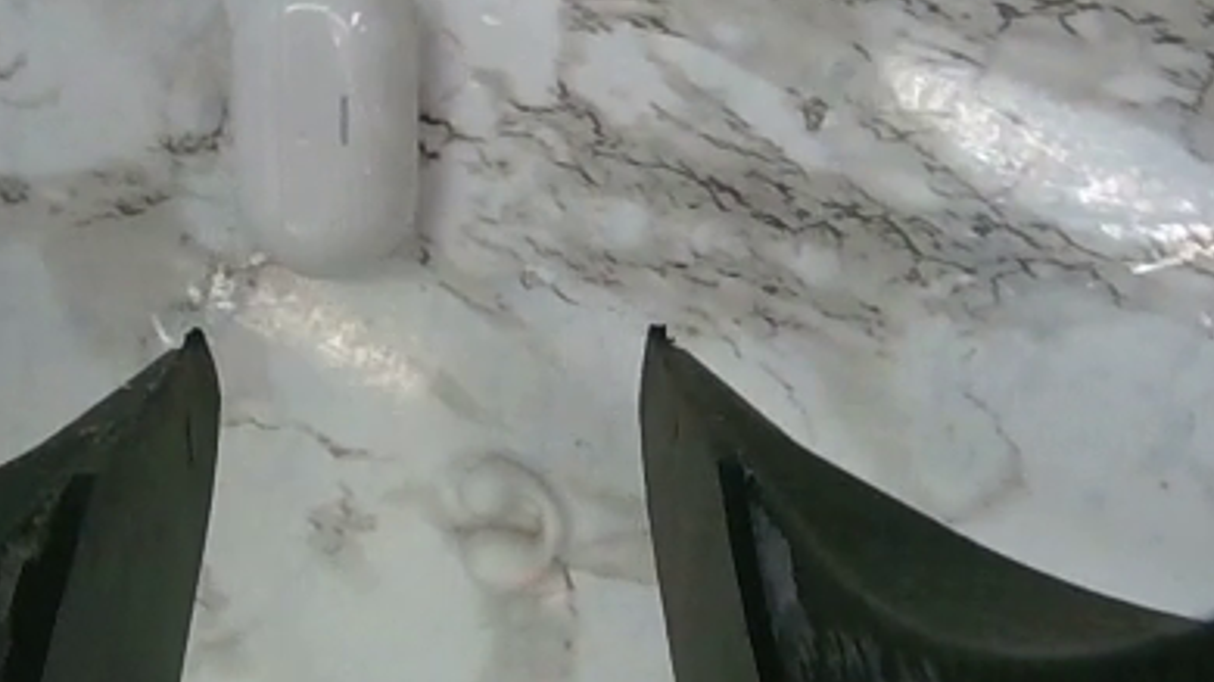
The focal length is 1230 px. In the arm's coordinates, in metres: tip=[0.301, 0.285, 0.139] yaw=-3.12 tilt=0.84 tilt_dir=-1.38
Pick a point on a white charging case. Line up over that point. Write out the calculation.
White charging case: at (325, 42)
Spot straight below the gripper: (551, 280)
Offset right in the image ≈ -0.044 m
Offset up in the image ≈ 0.051 m
Image right, in the arm's axes = (cos(yaw), sin(yaw)) = (cos(-3.12), sin(-3.12)) = (-1.000, -0.022)
Image up, in the arm's axes = (-sin(yaw), cos(yaw)) = (0.022, -1.000)
Move = offset right × image right + offset up × image up = -0.044 × (-1.000, -0.022) + 0.051 × (0.022, -1.000) = (0.045, -0.050) m
New position = tip + move = (0.301, 0.285) + (0.045, -0.050) = (0.346, 0.235) m
Distance to move = √(0.045² + (-0.050)²) = 0.067 m
Lined up already (within 0.02 m)? 0.067 ≥ 0.02, so no
